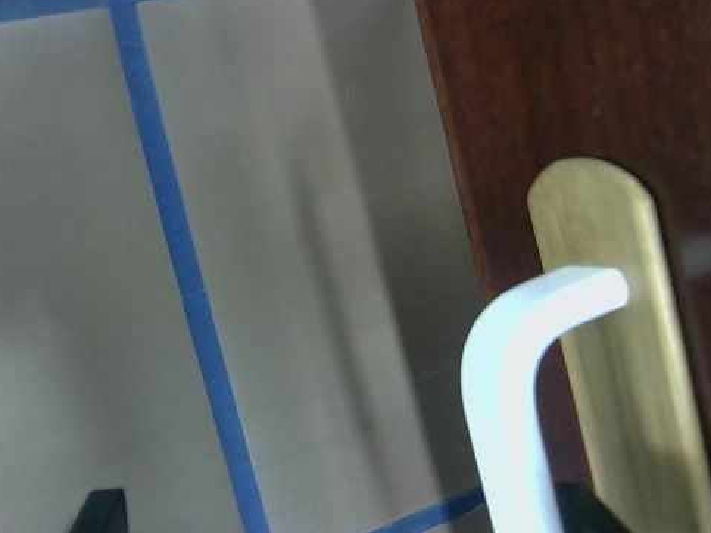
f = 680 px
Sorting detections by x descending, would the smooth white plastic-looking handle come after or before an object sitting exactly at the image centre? before
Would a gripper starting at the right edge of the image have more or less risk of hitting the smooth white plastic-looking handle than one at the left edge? more
